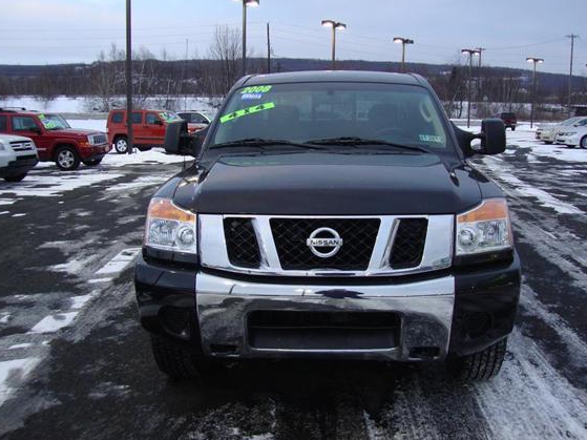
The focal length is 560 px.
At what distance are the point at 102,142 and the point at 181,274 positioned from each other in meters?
16.7

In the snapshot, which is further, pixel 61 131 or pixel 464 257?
pixel 61 131

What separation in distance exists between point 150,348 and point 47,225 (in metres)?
5.18

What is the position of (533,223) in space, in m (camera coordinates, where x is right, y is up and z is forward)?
(3.58, -0.05, 8.24)

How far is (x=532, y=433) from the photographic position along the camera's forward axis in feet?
8.84

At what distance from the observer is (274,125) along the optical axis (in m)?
3.88

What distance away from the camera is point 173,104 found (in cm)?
7288

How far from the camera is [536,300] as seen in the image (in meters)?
4.72

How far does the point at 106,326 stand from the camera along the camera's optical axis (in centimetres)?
418

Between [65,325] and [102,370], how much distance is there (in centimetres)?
93

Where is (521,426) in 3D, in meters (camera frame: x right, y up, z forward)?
(1.13, -1.02, 2.75)

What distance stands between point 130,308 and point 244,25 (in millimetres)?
25996

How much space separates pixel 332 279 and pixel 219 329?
574 mm

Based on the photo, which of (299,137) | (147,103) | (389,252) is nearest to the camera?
(389,252)

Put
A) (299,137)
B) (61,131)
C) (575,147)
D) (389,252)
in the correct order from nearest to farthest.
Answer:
(389,252), (299,137), (61,131), (575,147)

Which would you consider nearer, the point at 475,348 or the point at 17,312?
the point at 475,348

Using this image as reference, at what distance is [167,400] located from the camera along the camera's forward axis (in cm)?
307

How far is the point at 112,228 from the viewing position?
7940mm

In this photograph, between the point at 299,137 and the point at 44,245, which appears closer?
the point at 299,137

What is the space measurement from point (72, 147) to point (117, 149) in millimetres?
6840

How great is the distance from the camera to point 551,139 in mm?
32250

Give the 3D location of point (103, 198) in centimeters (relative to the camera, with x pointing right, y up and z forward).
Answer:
(-364, 40, 1084)

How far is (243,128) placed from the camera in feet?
12.9
